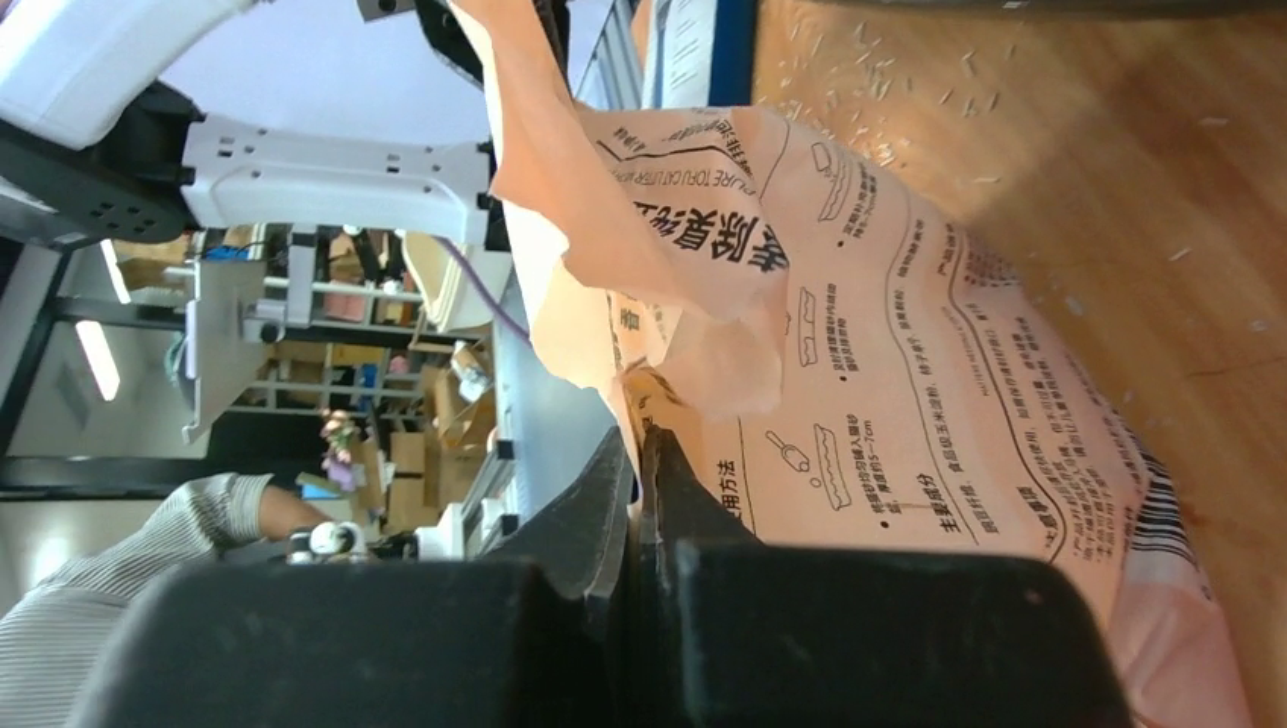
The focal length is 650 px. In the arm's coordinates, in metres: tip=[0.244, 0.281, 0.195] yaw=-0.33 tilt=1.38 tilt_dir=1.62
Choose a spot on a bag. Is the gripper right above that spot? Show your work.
Bag: at (931, 448)
Going straight down, the gripper lands at: (722, 446)
Offset right in the image ≈ 0.017 m
Offset up in the image ≈ 0.000 m
Image right, in the arm's axes = (cos(yaw), sin(yaw)) = (cos(-0.33), sin(-0.33)) = (0.946, -0.324)
Image up, in the arm's axes = (-sin(yaw), cos(yaw)) = (0.324, 0.946)
Move = offset right · image right + offset up · image up = 0.017 · (0.946, -0.324) + 0.000 · (0.324, 0.946) = (0.016, -0.006) m
New position = tip + move = (0.244, 0.281) + (0.016, -0.006) = (0.260, 0.275) m
Distance to move = √(0.016² + (-0.006)²) = 0.017 m
Lined up (within 0.02 m)? 0.017 < 0.02, so yes
